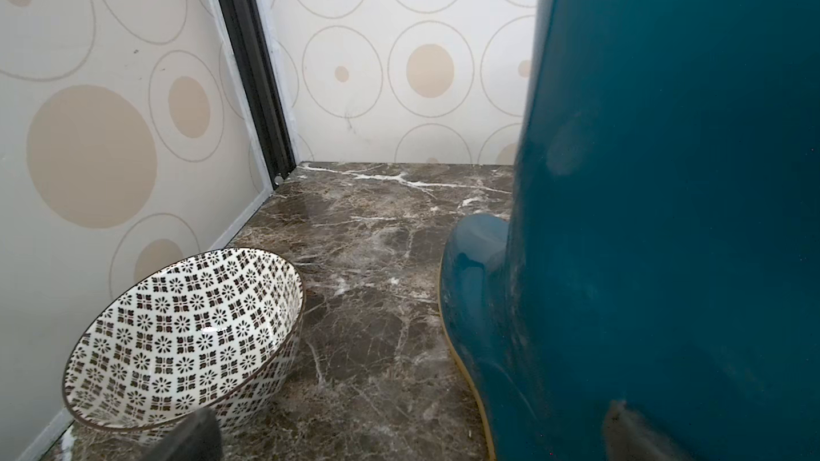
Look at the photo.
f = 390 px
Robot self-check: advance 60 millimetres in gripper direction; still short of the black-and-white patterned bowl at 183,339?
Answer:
yes
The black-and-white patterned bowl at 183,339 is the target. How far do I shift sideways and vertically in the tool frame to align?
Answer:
left 148 millimetres, down 94 millimetres
